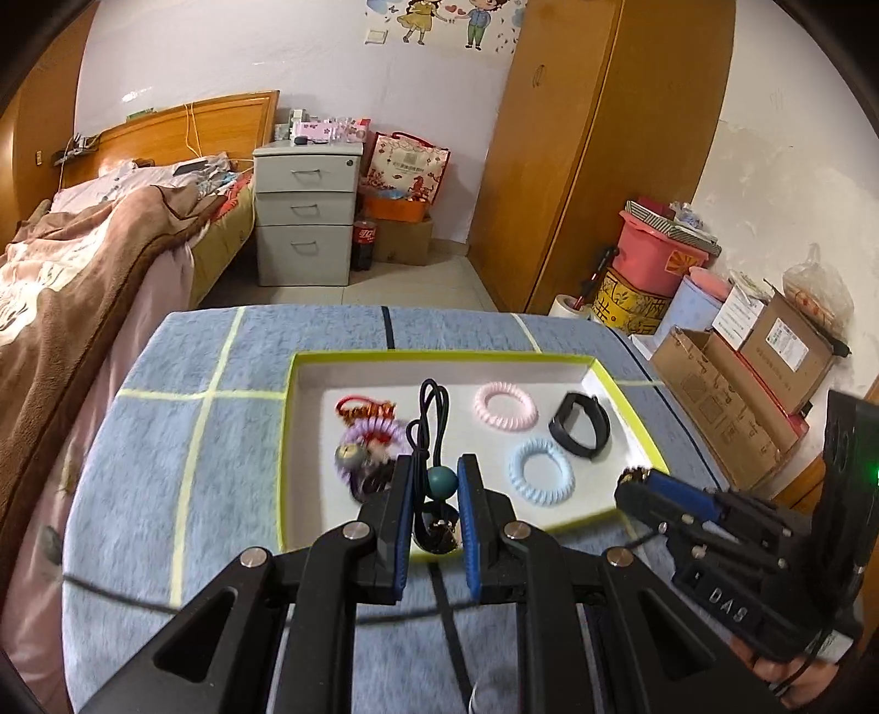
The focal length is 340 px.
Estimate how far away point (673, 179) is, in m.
0.796
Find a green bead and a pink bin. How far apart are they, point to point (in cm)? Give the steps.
Green bead: at (440, 477), depth ≈ 11.3 cm
Pink bin: at (651, 261), depth ≈ 82.8 cm
Gap across the image ≈ 76.5 cm
Depth gap = 82.8 − 11.3 = 71.5 cm
Total distance = √(gap across the image² + depth gap²) = √(76.5² + 71.5²) = 104.7 cm
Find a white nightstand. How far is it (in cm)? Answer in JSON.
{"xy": [306, 187], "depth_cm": 98.7}
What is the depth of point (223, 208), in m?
0.850
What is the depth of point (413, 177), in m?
1.312
